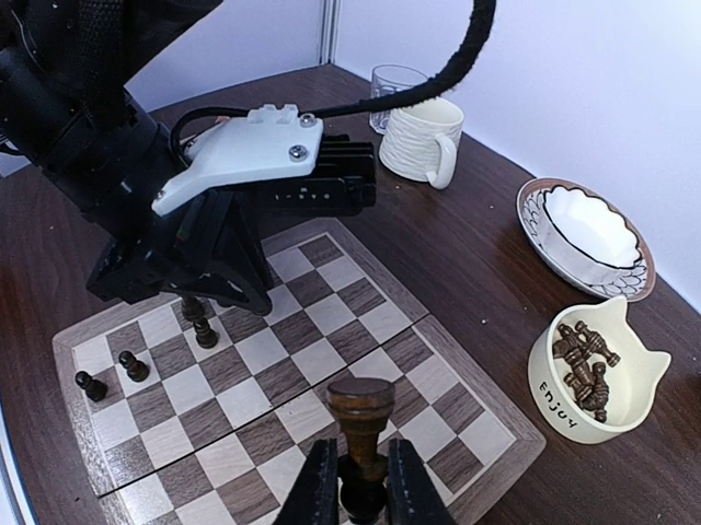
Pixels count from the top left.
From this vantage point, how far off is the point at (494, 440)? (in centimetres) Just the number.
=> 23.0
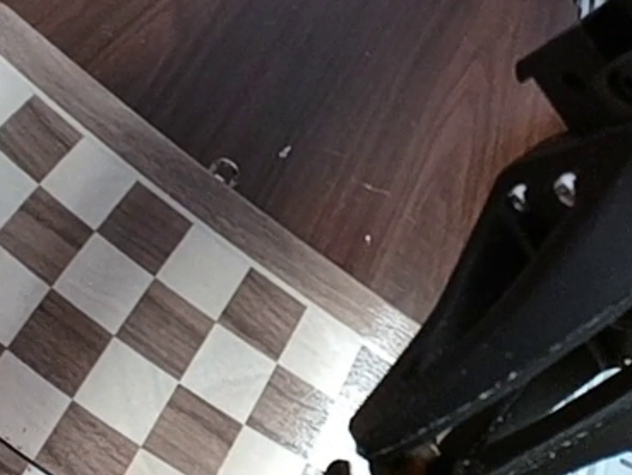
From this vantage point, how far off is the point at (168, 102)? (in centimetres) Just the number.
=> 28.5
